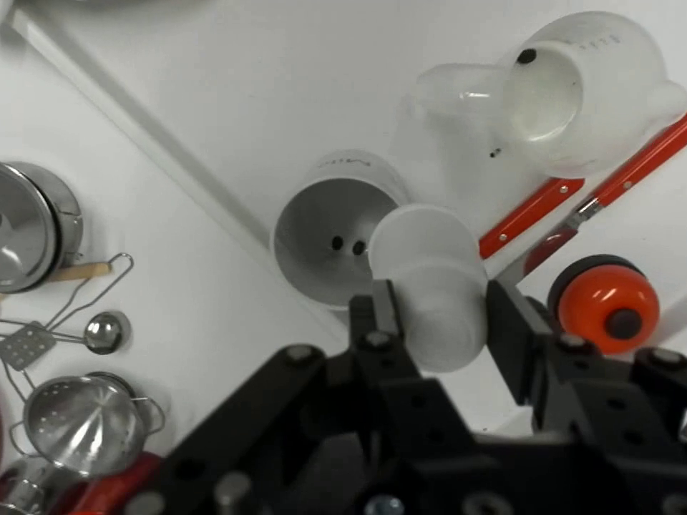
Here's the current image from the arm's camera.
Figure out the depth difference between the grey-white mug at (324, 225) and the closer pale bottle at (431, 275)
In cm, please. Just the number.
20.6
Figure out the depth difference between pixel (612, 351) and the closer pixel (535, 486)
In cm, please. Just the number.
28.1
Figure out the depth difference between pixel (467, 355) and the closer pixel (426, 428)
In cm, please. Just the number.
7.9
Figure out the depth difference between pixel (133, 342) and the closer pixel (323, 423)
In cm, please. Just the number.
31.9
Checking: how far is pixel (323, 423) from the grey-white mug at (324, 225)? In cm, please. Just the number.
26.7
